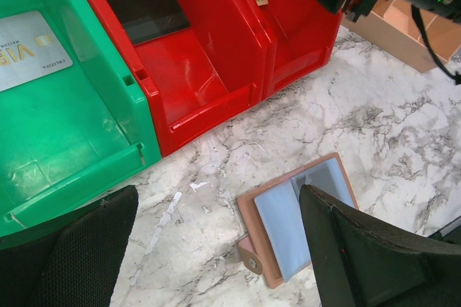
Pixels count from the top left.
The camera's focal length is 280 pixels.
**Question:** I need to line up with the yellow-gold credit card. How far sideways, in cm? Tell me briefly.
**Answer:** Best guess: 17.2 centimeters left.

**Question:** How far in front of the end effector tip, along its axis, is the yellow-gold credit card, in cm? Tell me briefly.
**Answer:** Estimated 13.0 centimeters.

